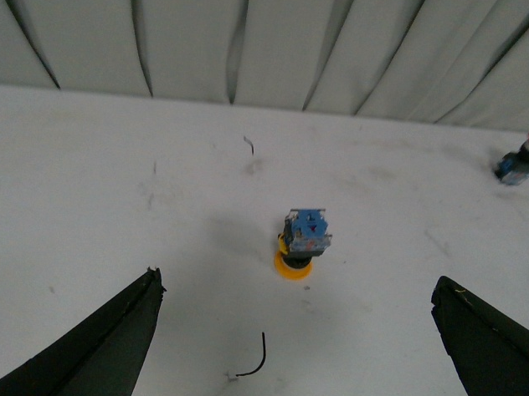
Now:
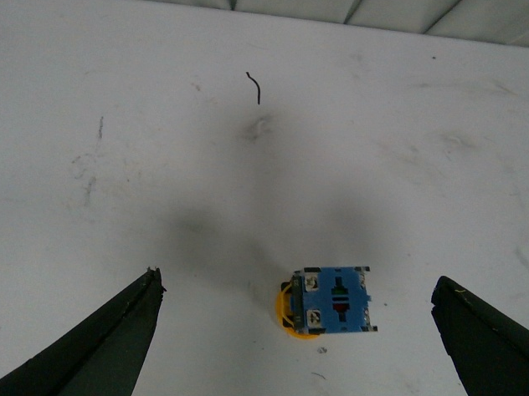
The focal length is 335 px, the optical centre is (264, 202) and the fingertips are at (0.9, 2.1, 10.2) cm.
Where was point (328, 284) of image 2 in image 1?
[304, 216]
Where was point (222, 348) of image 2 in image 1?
[241, 288]
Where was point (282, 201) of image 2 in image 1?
[273, 206]
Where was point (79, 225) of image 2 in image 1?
[145, 220]
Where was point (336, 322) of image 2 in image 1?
[310, 232]
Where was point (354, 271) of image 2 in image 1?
[317, 211]
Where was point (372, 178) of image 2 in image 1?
[328, 192]
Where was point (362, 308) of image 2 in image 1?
[323, 227]
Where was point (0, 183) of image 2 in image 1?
[93, 198]
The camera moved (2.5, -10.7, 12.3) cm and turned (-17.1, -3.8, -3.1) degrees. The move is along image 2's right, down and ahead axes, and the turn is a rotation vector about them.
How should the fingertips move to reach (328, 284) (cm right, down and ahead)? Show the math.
Same point in image 1: (304, 216)
Lens distortion: small
Corrected for the turn = (304, 216) rotated by (17.1, 3.8, 3.1) degrees = (331, 117)
Disparity in y = 117 − 284 = -167 px
Pixels from centre = 117 − 202 = -85 px
Depth = (focal length × move down − pixels from centre × move ahead) ÷ disparity = (335 × (-10.7) − (-85) × 12.3) ÷ (-167) = (-3584.5 − (-1045.5)) ÷ (-167) = -2539 ÷ (-167) = 15.2 cm
Right of the camera = (x − centre x) × depth ÷ focal length = (328 − 264) × 15.2 ÷ 335 = 2.9 cm
Down from the camera = (y − centre y) × depth ÷ focal length = (284 − 202) × 15.2 ÷ 335 = 3.7 cm
From the fingertips = (right, down, depth) − fingertips = (2.9, 3.7, 15.2) − (0.9, 2.1, 10.2) = (2.0, 1.6, 5.0) cm
If I closed now, would that point be between the fingertips? no
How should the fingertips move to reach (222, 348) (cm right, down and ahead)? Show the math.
Same point in image 1: (241, 288)
Lens distortion: small
Corrected for the turn = (241, 288) rotated by (17.1, 3.8, 3.1) degrees = (262, 185)
Disparity in y = 185 − 348 = -163 px
Pixels from centre = 185 − 202 = -17 px
Depth = (focal length × move down − pixels from centre × move ahead) ÷ disparity = (335 × (-10.7) − (-17) × 12.3) ÷ (-163) = (-3584.5 − (-209.1)) ÷ (-163) = -3375.4 ÷ (-163) = 20.7 cm
Right of the camera = (x − centre x) × depth ÷ focal length = (222 − 264) × 20.7 ÷ 335 = -2.6 cm
Down from the camera = (y − centre y) × depth ÷ focal length = (348 − 202) × 20.7 ÷ 335 = 9.0 cm
From the fingertips = (right, down, depth) − fingertips = (-2.6, 9.0, 20.7) − (0.9, 2.1, 10.2) = (-3.5, 6.9, 10.5) cm
If I closed now, would that point be between the fingertips? no
